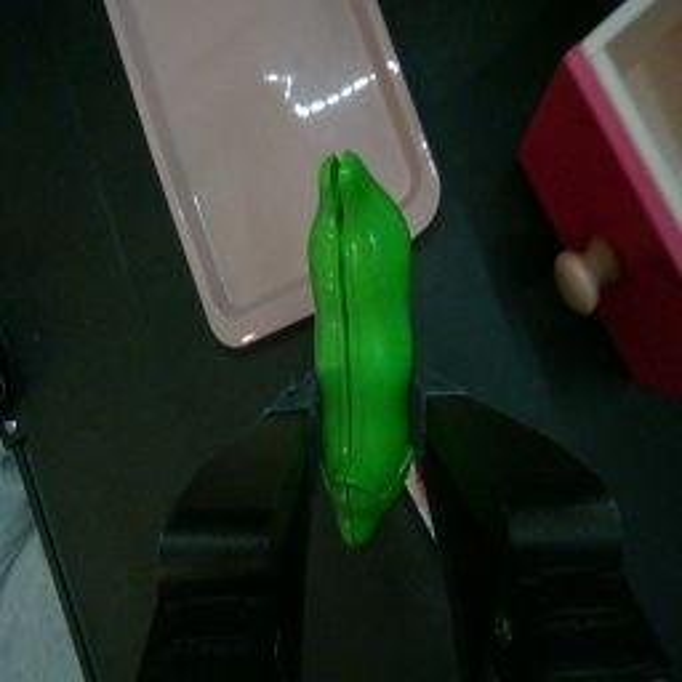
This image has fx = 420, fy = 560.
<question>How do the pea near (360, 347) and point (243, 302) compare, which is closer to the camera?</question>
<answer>pea near (360, 347)</answer>
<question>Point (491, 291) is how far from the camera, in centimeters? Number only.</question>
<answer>23.0</answer>
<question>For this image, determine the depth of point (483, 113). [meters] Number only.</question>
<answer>0.234</answer>
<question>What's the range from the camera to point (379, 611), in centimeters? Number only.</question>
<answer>23.5</answer>
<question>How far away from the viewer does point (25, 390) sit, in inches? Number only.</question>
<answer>10.8</answer>
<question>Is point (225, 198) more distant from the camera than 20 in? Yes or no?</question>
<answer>No.</answer>
